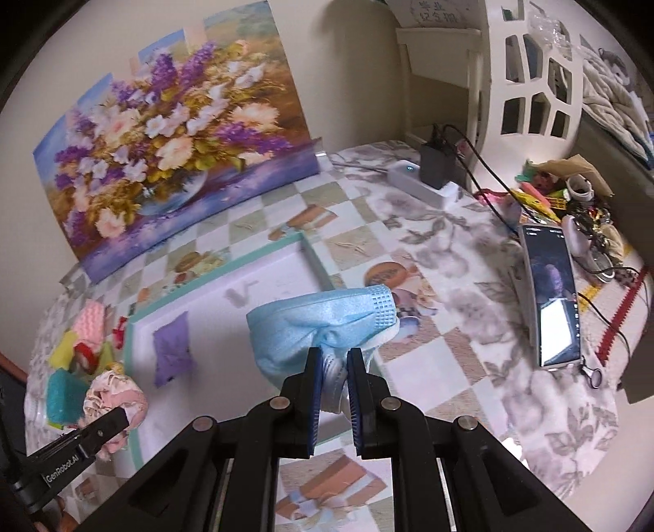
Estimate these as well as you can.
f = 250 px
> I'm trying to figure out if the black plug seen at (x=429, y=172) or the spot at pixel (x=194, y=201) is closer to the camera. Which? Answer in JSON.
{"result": "black plug seen at (x=429, y=172)"}
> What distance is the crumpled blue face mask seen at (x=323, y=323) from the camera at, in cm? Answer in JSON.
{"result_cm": 13.0}
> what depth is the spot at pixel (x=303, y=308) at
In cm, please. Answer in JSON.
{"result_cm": 13.0}
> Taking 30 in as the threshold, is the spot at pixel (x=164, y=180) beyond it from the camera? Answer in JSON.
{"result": false}
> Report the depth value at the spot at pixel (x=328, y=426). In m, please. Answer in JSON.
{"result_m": 0.203}
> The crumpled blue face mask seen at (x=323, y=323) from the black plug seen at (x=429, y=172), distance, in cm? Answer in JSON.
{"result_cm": 30.0}
